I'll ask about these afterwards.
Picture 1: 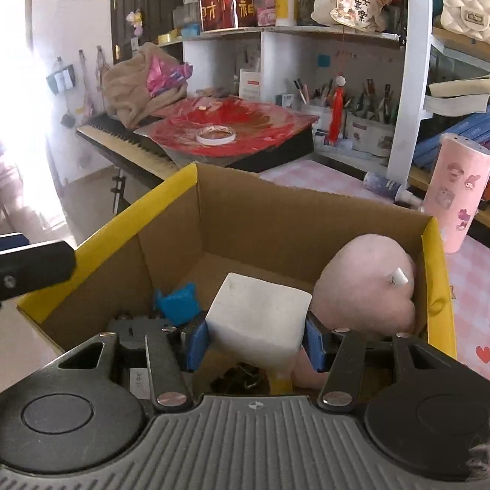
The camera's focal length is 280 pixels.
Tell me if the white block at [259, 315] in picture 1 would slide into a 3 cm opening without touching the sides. No
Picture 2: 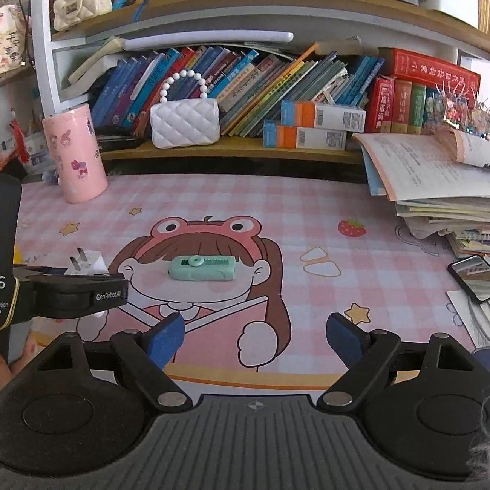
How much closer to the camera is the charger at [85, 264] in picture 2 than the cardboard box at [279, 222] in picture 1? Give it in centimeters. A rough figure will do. 5 cm
